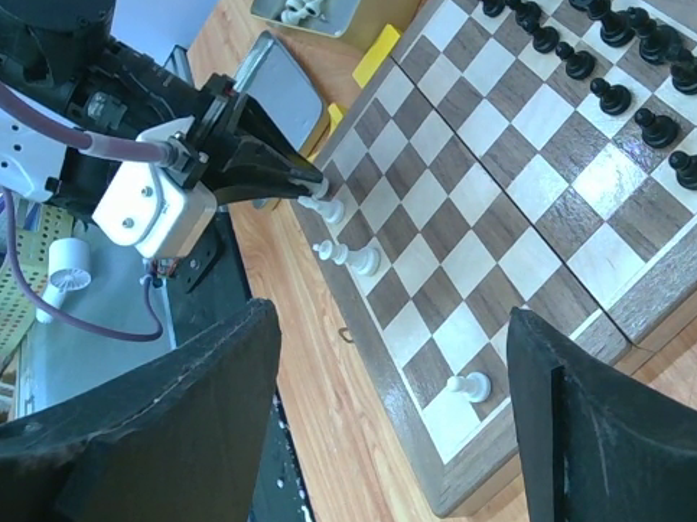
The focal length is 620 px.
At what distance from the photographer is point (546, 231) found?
0.316 meters

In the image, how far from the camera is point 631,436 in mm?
65

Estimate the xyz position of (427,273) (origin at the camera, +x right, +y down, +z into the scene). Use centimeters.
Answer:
(4.9, 0.7, 37.6)

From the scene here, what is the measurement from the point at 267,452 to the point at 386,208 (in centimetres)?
22.2

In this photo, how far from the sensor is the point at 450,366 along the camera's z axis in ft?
1.135

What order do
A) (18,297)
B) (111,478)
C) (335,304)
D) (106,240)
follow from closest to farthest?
1. (111,478)
2. (335,304)
3. (106,240)
4. (18,297)

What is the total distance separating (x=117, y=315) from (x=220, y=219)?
0.243 metres

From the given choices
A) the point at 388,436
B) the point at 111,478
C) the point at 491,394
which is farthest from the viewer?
the point at 388,436

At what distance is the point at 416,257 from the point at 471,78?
119 millimetres

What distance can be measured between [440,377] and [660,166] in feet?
0.532

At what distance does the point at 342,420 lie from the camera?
1.452 ft

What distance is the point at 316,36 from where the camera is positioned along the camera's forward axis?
55.0cm

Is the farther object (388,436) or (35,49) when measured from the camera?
(388,436)

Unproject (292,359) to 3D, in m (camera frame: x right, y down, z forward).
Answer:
(-0.043, 0.079, 0.506)

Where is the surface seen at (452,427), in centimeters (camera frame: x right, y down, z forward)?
(5.7, 9.0, 33.5)

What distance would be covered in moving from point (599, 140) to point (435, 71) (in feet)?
0.484

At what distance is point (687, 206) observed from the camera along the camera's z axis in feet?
0.853

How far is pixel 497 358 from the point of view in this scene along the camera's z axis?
32.2cm

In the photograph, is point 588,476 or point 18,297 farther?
point 18,297

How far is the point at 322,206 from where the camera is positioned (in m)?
0.461

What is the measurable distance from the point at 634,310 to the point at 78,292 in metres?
0.841

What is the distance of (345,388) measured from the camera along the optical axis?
0.448 m

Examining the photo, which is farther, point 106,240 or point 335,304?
point 106,240
